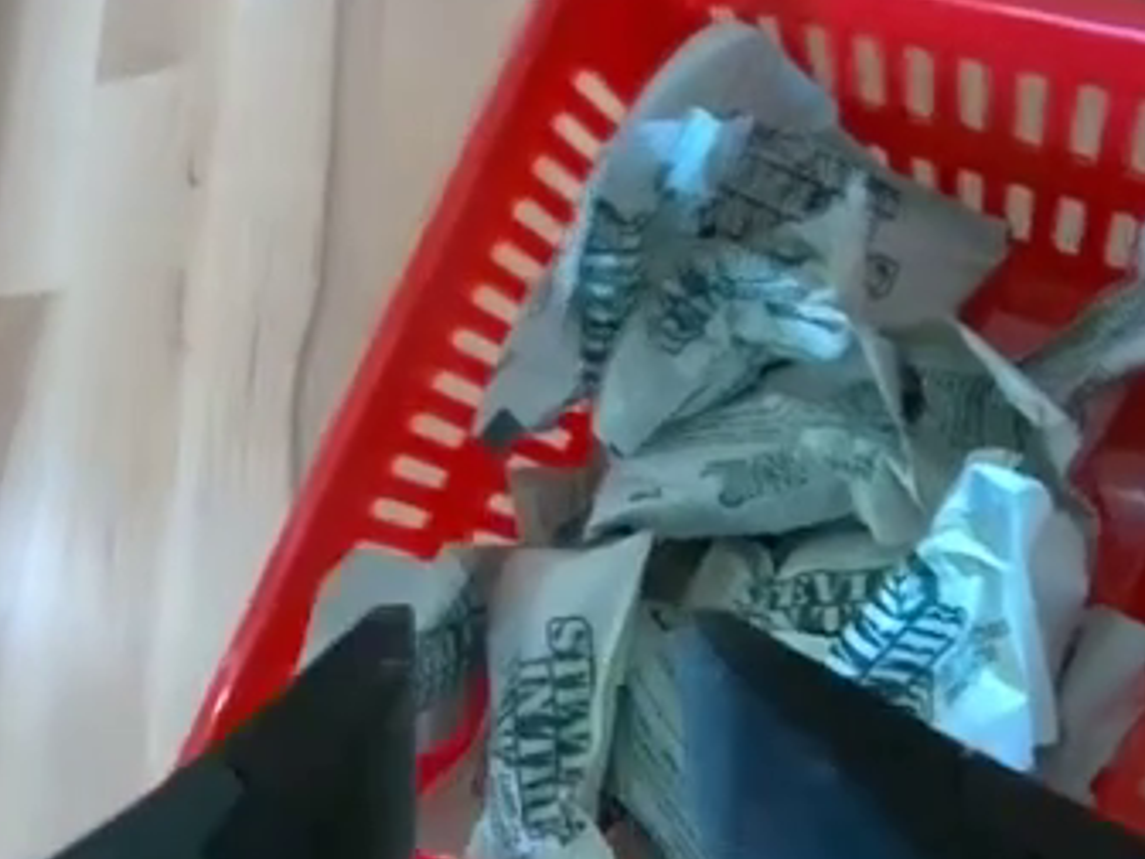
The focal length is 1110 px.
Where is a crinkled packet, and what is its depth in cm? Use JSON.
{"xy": [560, 608], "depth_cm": 15.4}
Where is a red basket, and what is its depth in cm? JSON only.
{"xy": [1075, 100], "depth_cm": 13.0}
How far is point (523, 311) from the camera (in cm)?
16.5
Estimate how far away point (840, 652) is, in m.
0.127
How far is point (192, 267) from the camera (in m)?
0.252
